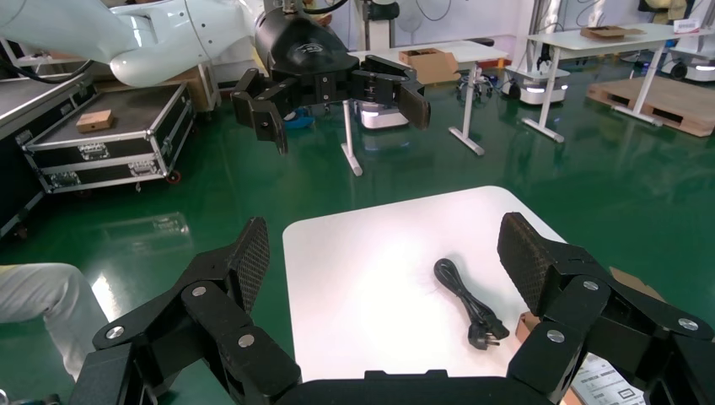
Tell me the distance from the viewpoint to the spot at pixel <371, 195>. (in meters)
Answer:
2.178 m
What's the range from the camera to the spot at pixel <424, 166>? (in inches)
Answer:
95.7 in
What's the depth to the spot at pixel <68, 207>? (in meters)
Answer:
2.161 m
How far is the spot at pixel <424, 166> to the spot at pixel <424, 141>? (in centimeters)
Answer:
39.5 cm
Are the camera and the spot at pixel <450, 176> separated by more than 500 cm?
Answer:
Nope
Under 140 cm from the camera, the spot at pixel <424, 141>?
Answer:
Nope
